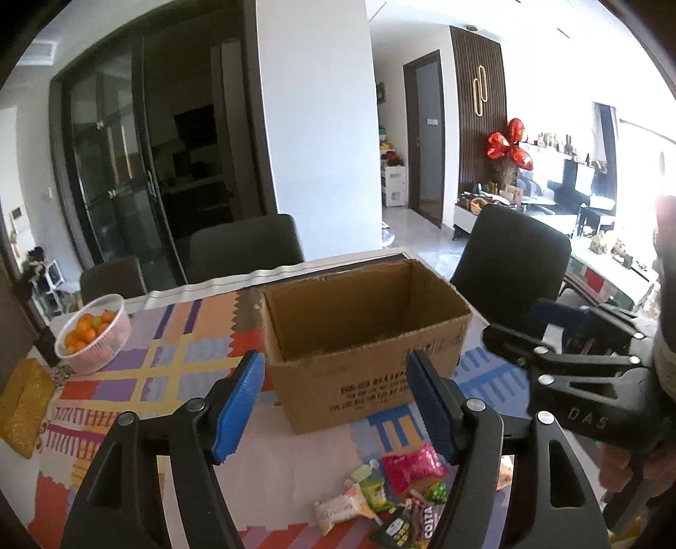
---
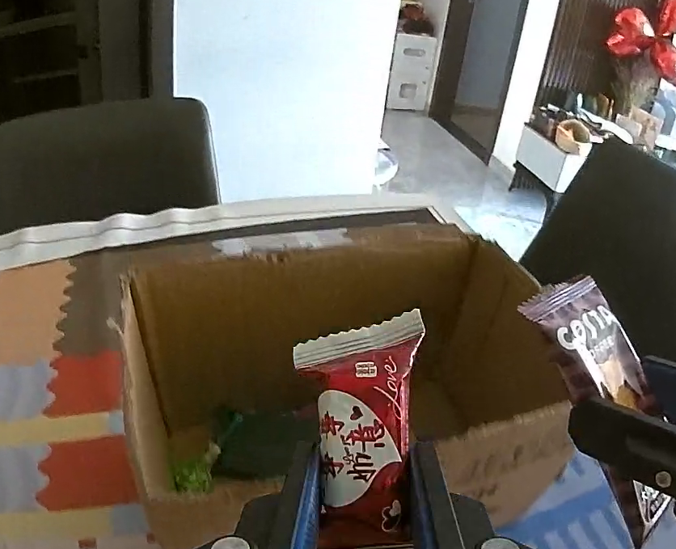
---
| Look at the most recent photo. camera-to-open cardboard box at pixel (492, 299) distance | 323 mm. |
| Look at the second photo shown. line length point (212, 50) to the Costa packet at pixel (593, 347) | 1272 mm. |
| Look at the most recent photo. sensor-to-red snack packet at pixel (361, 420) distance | 113 mm. |
